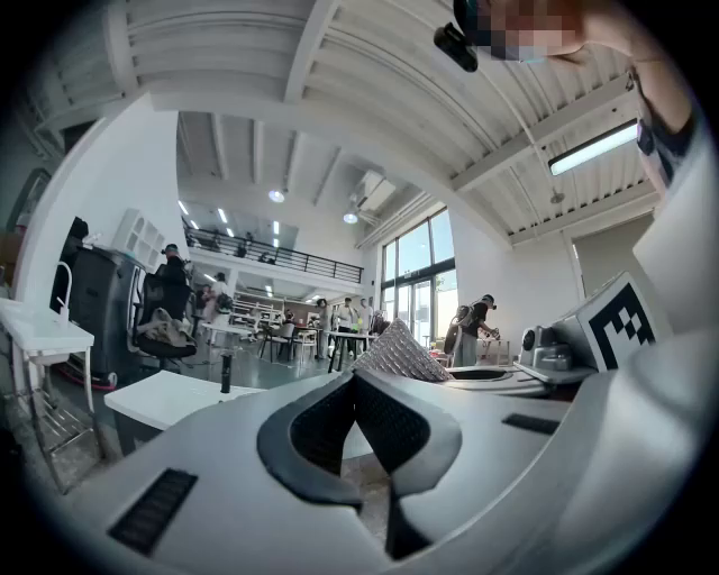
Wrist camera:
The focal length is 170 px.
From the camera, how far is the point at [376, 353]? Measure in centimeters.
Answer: I'd estimate 14 centimeters.
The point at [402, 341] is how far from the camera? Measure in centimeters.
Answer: 13 centimeters or so.
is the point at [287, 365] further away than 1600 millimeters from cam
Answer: Yes
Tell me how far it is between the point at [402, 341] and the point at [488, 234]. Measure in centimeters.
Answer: Roughly 299 centimeters in a straight line.
